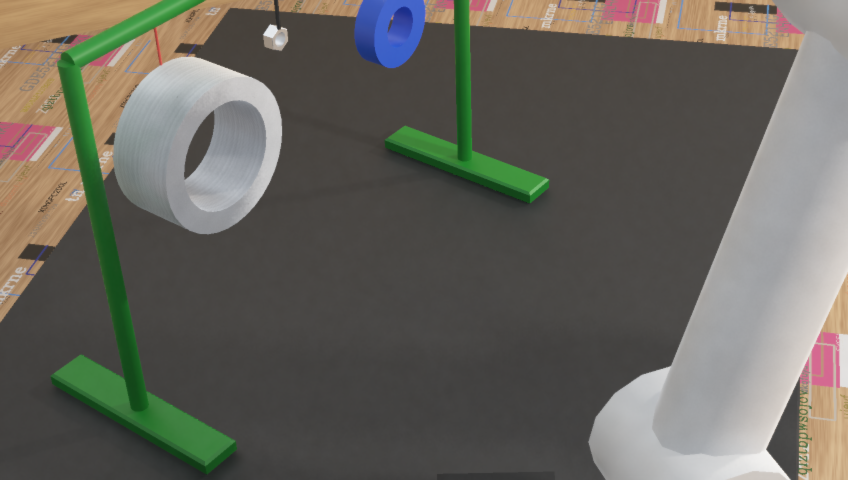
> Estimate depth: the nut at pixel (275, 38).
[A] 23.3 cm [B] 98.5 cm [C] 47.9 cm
B
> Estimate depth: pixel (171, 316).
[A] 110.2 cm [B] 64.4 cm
A
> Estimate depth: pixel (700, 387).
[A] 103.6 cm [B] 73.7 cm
B
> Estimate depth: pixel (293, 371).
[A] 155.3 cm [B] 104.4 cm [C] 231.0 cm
B
